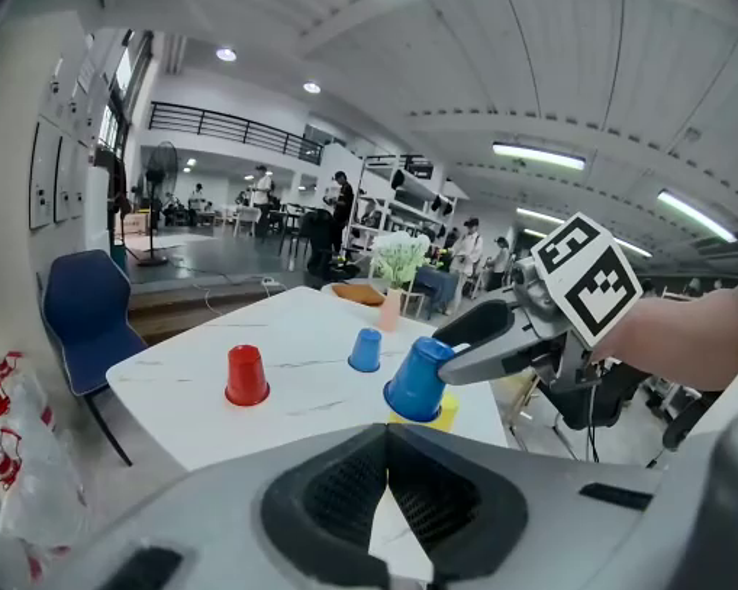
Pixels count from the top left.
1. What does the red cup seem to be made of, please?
It seems to be made of plastic.
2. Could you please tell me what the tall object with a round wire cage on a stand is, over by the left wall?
It looks like a standing fan.
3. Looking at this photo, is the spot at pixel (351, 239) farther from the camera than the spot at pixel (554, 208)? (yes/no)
no
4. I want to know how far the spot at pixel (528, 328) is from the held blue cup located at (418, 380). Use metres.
about 0.12 m
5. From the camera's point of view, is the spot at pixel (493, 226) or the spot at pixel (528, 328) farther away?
the spot at pixel (493, 226)
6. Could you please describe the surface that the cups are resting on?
They are on a white tabletop with thin grey, marble-like streaks.
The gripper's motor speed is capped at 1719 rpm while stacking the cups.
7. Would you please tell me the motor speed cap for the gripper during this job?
The motor speed is capped at 1719 rpm.
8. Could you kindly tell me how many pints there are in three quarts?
Six pints.
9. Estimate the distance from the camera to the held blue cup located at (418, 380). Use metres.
about 0.21 m
